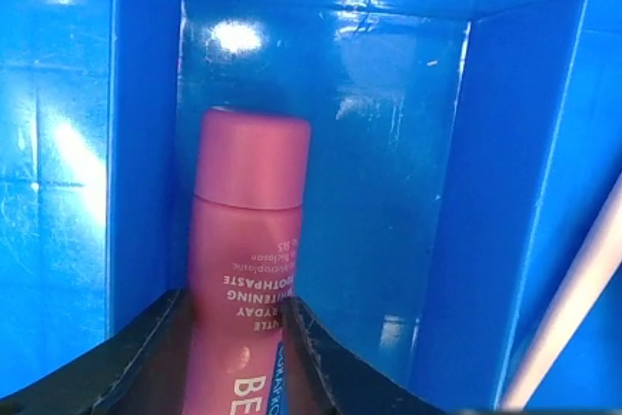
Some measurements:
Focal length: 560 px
i need the depth for the pink tube
Roughly is fine.
5 inches

